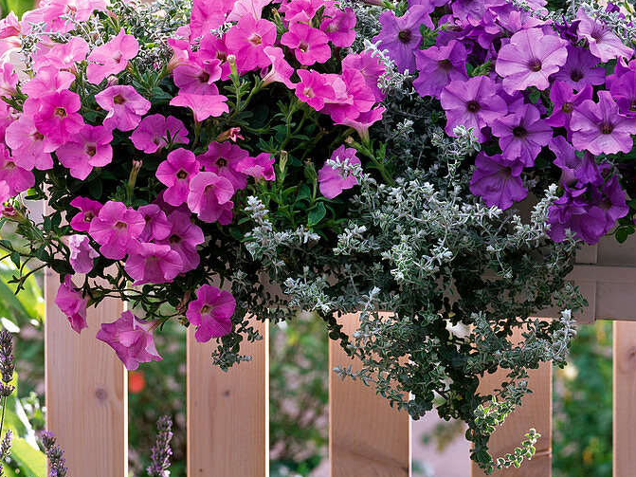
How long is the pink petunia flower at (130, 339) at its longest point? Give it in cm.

6 cm

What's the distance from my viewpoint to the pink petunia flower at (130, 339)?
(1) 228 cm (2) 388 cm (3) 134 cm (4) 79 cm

3

